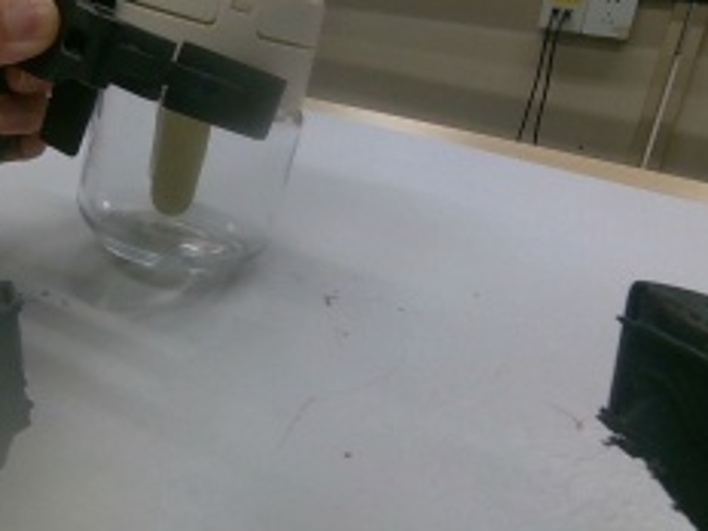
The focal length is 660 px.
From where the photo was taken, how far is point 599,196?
40.5 cm

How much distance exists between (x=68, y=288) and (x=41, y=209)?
8.7 centimetres

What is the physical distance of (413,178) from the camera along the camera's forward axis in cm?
40.6

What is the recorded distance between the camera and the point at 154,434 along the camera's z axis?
0.199m

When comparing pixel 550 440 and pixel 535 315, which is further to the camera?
pixel 535 315

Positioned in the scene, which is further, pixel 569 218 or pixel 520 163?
pixel 520 163

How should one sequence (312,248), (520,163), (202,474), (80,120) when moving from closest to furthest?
(202,474) < (80,120) < (312,248) < (520,163)

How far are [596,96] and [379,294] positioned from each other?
131.0cm

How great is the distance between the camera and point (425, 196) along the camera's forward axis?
1.255 feet

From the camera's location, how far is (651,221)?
0.378 meters

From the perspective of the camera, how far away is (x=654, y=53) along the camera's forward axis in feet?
4.506

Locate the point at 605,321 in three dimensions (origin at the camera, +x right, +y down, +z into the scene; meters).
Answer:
(0.100, 0.023, 0.285)

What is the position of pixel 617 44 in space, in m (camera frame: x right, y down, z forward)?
(0.512, -0.437, 1.394)

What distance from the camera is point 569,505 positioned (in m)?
0.196

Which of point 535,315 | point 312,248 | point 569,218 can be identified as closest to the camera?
point 535,315

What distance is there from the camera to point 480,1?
1.463 m

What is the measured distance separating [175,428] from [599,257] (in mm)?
224

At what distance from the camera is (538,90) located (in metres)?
1.481

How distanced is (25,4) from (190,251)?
0.370 ft

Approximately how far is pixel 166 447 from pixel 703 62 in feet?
4.651

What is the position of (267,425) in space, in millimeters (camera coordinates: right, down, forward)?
(-28, 51, 209)

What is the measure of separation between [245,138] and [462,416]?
0.124m

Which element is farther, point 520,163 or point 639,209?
point 520,163
